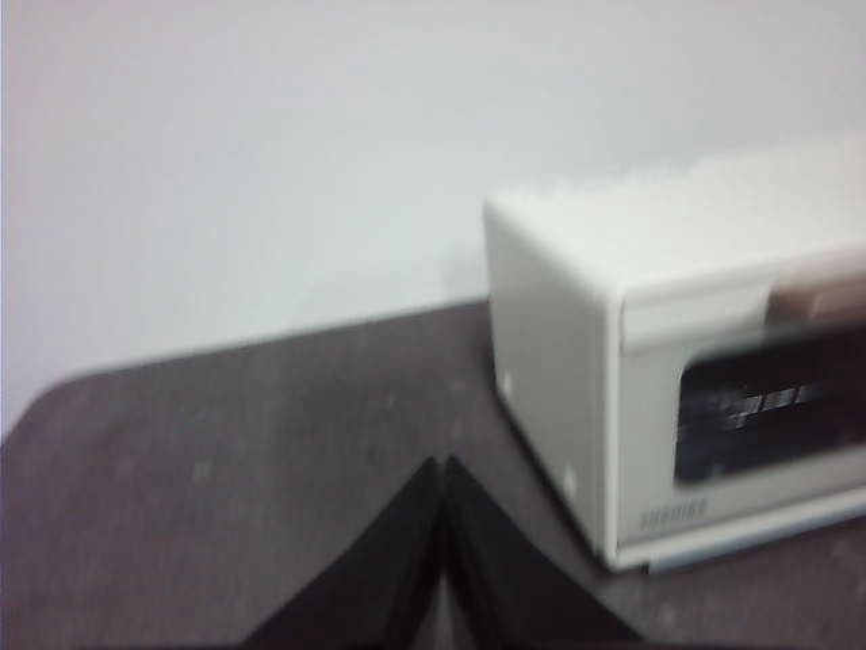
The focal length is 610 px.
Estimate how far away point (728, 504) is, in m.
0.358
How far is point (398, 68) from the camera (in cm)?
64.8
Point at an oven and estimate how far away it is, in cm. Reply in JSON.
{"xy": [555, 339], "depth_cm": 35.0}
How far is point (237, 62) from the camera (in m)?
0.616
